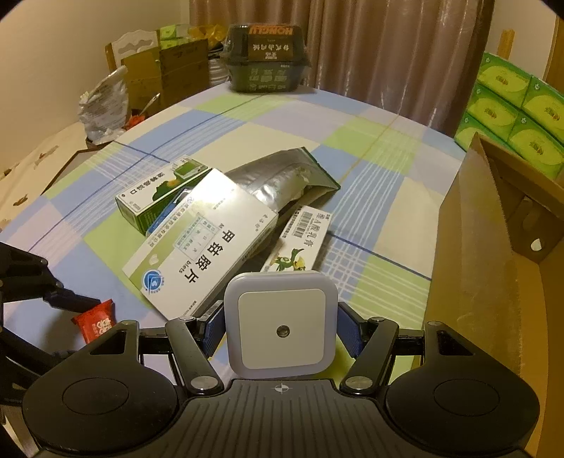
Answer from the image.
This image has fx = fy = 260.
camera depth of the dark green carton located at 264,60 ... 478 millimetres.
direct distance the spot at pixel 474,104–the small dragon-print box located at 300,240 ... 521 millimetres.
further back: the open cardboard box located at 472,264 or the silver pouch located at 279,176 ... The silver pouch.
